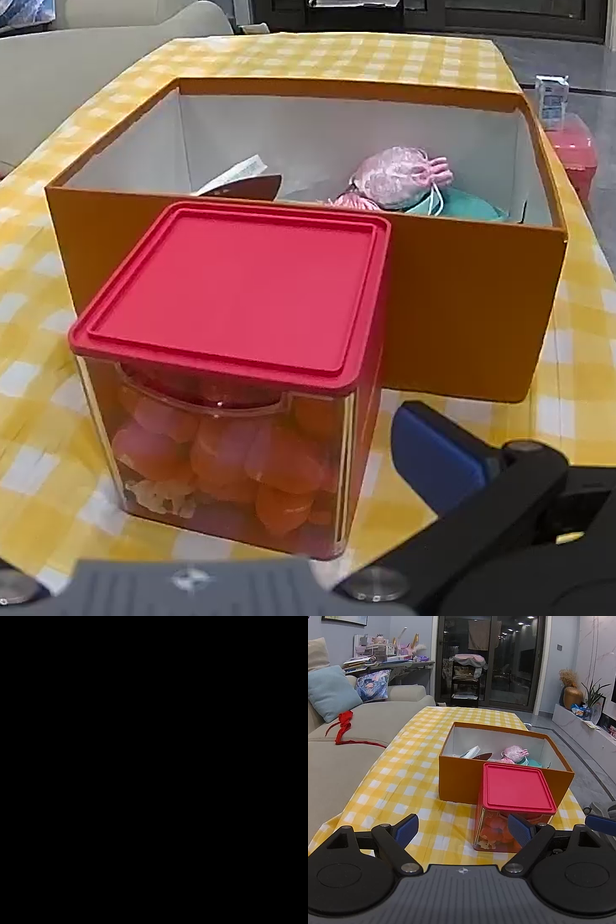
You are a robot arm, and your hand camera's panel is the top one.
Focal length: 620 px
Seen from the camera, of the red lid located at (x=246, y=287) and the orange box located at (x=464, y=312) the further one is the orange box.
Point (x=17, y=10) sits 125 centimetres from the camera.
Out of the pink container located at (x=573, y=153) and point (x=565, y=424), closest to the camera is point (x=565, y=424).
